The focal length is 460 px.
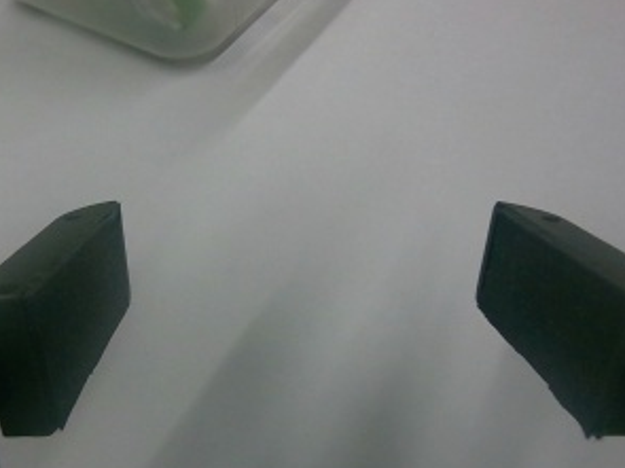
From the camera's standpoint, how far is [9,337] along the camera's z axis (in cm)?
6.4

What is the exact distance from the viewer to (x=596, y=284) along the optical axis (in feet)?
0.25

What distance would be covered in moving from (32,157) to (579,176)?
0.655 ft

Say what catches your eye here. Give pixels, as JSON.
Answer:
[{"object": "clear bin", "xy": [164, 24]}]

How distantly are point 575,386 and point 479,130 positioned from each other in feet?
0.40

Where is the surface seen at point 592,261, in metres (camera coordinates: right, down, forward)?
(0.045, 0.004, 0.078)

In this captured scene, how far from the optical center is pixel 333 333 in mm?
132

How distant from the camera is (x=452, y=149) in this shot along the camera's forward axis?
0.17 m

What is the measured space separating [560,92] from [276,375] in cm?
16.0

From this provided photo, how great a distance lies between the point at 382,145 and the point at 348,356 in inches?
3.27

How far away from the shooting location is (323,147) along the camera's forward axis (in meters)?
0.17

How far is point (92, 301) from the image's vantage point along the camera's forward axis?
0.268 ft

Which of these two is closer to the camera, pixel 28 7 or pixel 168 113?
pixel 168 113

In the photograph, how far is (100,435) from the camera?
11.3 cm

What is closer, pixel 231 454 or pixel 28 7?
pixel 231 454

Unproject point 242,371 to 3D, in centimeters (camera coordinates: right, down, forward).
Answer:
(-1.9, 3.8, 12.5)

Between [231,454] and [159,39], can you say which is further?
[159,39]

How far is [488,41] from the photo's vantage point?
211 millimetres
